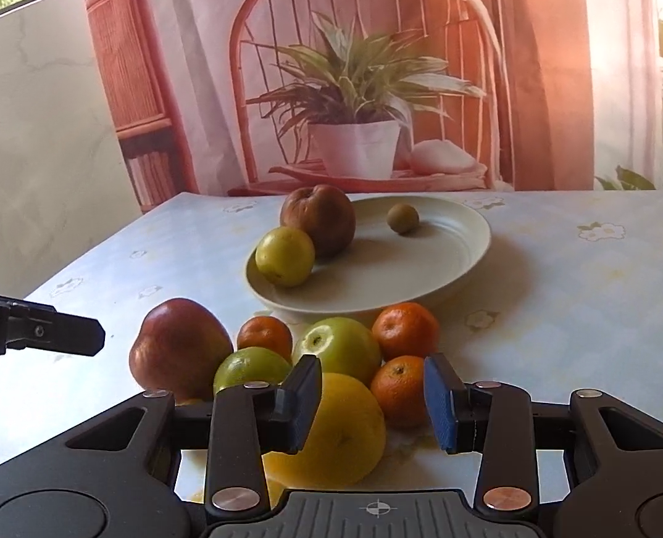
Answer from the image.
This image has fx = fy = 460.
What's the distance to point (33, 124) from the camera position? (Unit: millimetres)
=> 885 millimetres
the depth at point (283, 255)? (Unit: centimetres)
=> 34.7 centimetres
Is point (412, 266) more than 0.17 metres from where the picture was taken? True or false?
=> true
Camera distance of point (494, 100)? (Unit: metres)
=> 0.522 metres
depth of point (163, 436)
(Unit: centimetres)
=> 7.8 centimetres
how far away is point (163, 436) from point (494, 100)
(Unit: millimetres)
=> 557 millimetres
